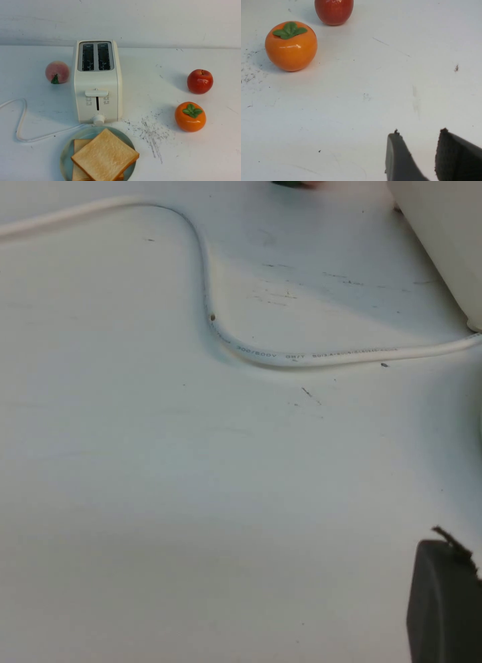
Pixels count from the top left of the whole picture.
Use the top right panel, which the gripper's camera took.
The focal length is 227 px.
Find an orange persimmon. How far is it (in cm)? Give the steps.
Location: (291, 46)
Endpoints: (273, 63), (309, 27)
Span in the image = √((309 - 273)² + (63 - 27)²) = 51 px
Physical span ≈ 8.1 cm
Depth = focal length × physical span / span in the image = 227 × 8.1 / 51 = 36.1 cm
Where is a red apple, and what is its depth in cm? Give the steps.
Location: (333, 11)
Endpoints: (316, 12), (351, 12)
Span in the image = 351 - 316 = 35 px
Physical span ≈ 7.1 cm
Depth = focal length × physical span / span in the image = 227 × 7.1 / 35 = 46.0 cm
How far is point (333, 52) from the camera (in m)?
0.412
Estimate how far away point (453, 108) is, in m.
0.294
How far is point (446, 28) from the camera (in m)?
0.446
